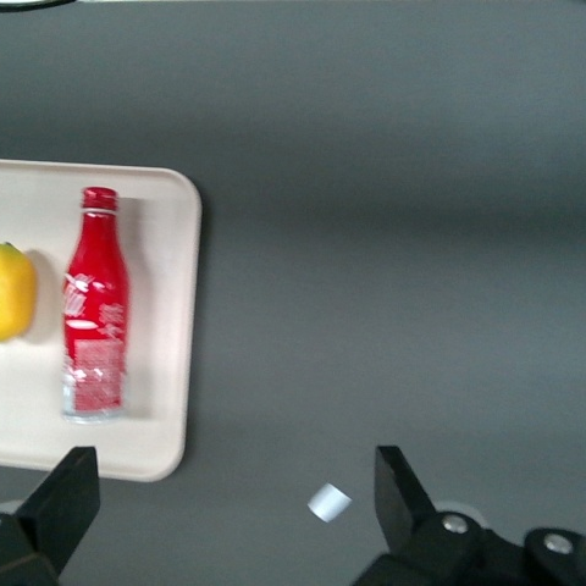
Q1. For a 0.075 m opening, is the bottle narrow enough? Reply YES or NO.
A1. YES.

